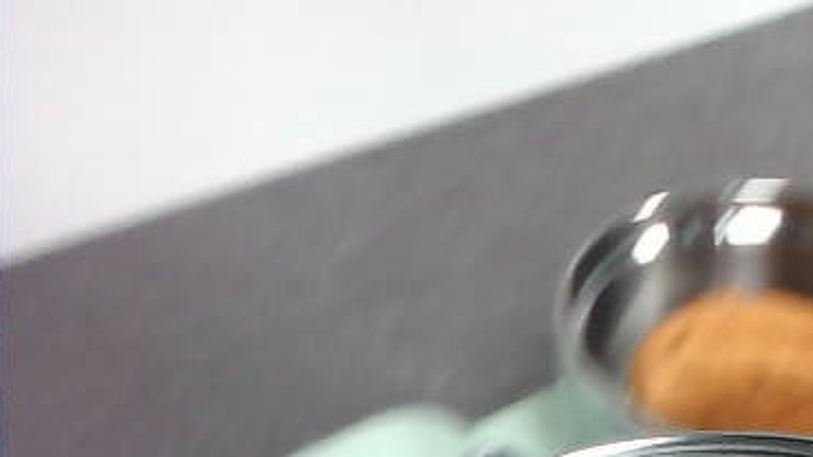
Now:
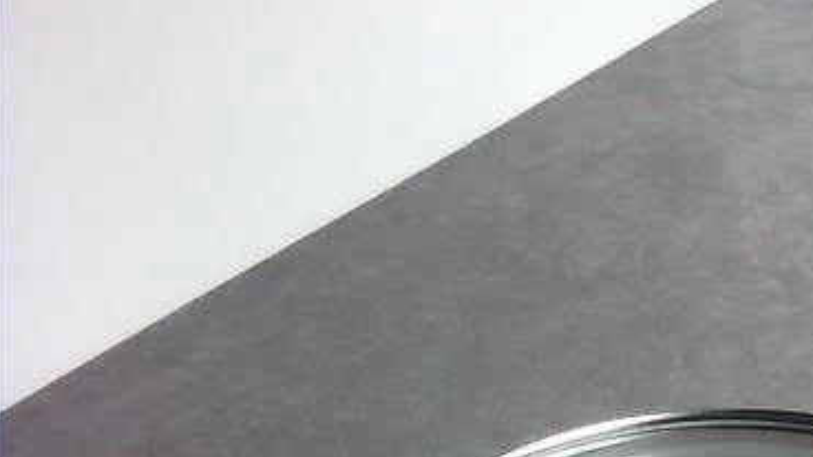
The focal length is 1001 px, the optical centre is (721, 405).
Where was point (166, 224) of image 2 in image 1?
[489, 54]
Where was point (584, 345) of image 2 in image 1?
hidden
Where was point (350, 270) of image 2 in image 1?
[595, 115]
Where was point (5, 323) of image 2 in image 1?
[384, 94]
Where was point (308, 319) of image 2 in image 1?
[564, 139]
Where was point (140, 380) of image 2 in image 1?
[455, 152]
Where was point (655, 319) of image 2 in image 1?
hidden
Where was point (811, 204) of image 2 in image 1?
out of view
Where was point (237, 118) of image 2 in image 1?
out of view
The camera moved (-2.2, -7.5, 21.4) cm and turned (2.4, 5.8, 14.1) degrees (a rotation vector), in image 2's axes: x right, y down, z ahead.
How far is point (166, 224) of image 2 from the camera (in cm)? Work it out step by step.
Match in image 1: (489, 54)
Lens distortion: small
Corrected for the turn = (489, 54) rotated by (-2.4, -5.8, -14.1) degrees = (308, 170)
Shift in x = 308 − 166 = 142 px
Pixels from centre = 308 − 721 = -413 px
Depth = (focal length × move right − pixels from centre × move ahead) ÷ shift = (1001 × (-2.2) − (-413) × 21.4) ÷ 142 = (-2202.2 − (-8838.2)) ÷ 142 = 6636 ÷ 142 = 46.7 cm
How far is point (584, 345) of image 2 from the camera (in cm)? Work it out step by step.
Match in image 1: hidden, so can't triangulate
Estimated depth ≈ 45.7 cm
